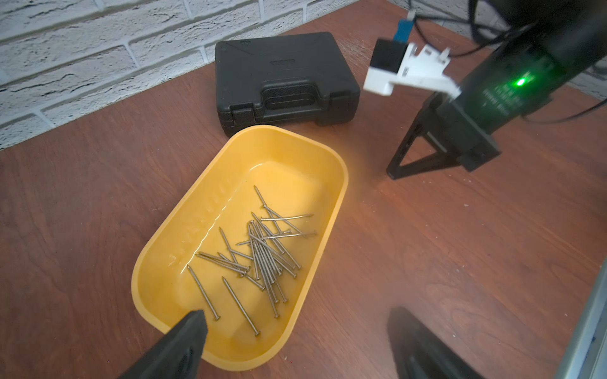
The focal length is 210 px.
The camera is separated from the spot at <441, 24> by 59 cm.
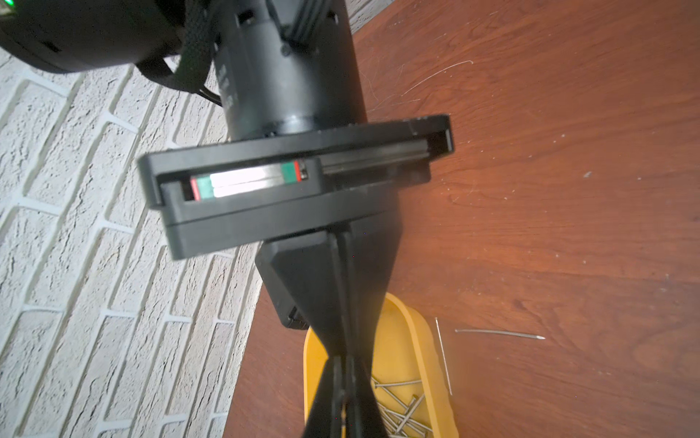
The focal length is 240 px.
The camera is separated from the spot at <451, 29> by 40 cm.
